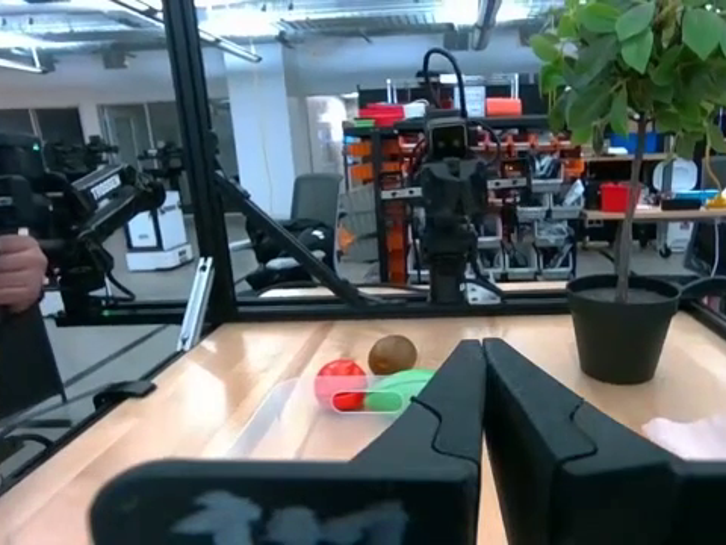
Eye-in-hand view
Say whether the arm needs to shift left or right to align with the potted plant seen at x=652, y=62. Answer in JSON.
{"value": "right"}
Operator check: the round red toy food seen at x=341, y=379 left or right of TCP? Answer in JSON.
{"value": "left"}
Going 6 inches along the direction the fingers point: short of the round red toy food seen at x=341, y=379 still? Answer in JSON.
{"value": true}
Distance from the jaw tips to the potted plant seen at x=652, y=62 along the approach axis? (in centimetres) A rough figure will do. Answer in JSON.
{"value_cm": 32}
